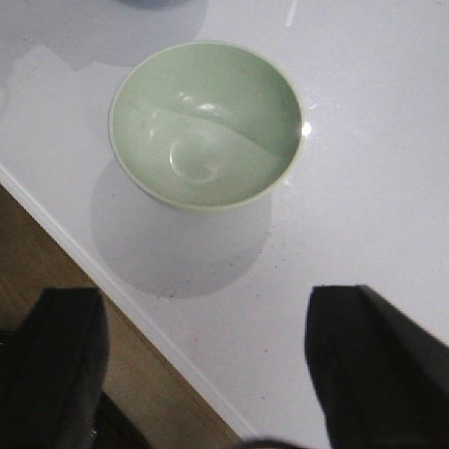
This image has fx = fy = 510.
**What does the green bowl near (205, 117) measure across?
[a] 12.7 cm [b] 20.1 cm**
[a]

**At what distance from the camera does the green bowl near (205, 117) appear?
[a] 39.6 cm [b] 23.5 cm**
[a]

